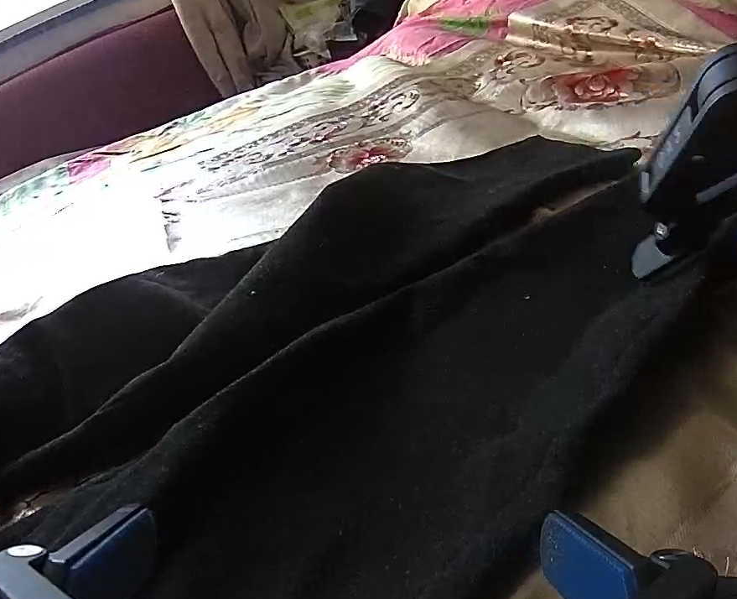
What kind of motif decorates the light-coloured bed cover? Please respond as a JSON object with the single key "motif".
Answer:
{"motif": "floral"}
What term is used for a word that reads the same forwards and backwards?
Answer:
Such a word is called a palindrome.
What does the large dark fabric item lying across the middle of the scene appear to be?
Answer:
It appears to be a pair of black pants.
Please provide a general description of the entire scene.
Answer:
A black garment, apparently a pair of pants, is spread over a bed with a shiny, flower-patterned cover in cream and pink. Blue-tipped gripper jaws are visible at the bottom, and a black mechanical gripper is touching or hovering near the garment on the right. Bright light falls across the left side of the bed, and a purple surface stands behind it.
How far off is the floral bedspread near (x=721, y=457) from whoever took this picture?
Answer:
170 millimeters.
